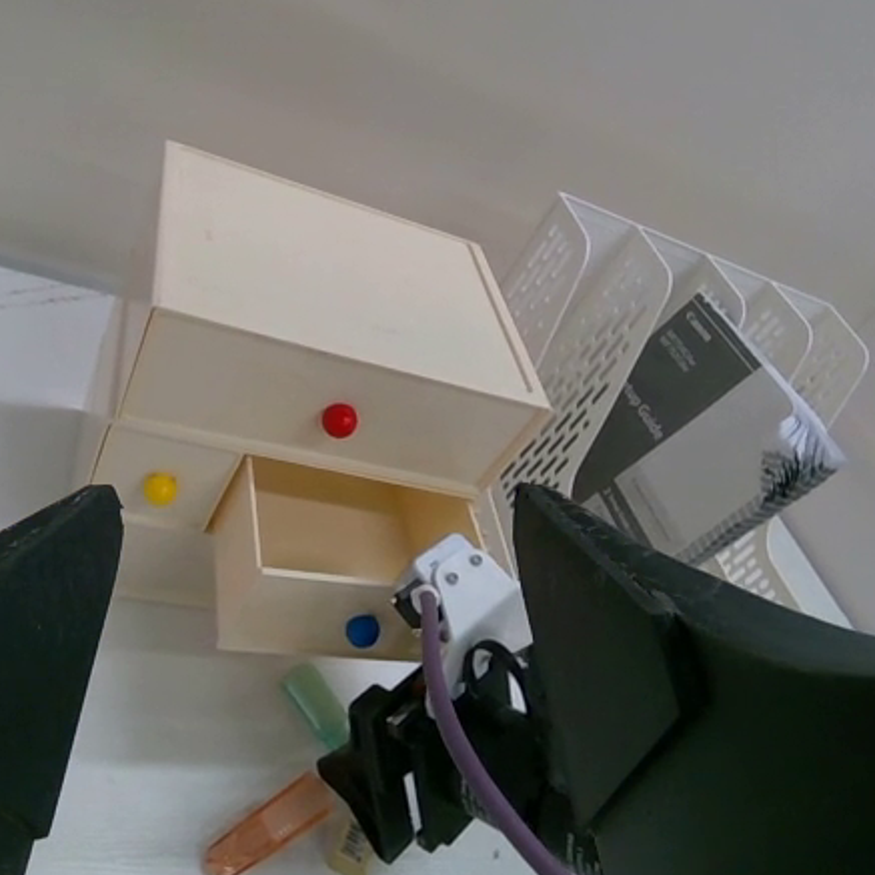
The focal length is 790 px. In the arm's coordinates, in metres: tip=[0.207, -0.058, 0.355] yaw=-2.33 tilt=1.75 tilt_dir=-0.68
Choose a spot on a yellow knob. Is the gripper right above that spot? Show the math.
Yellow knob: at (161, 485)
Spot straight below the gripper: below the picture
Error right in the picture ≈ -0.005 m
Error up in the picture ≈ 0.207 m
Picture right, in the arm's axes = (cos(yaw), sin(yaw)) = (cos(-2.33), sin(-2.33)) = (-0.688, -0.725)
Picture up, in the arm's axes = (-sin(yaw), cos(yaw)) = (0.725, -0.688)
Move = error right × picture right + error up × picture up = -0.005 × (-0.688, -0.725) + 0.207 × (0.725, -0.688) = (0.154, -0.139) m
Goal = tip + move = (0.207, -0.058) + (0.154, -0.139) = (0.361, -0.197) m
Length of the move = √(0.154² + (-0.139)²) = 0.207 m
Lined up (within 0.02 m)? 0.207 ≥ 0.02, so no
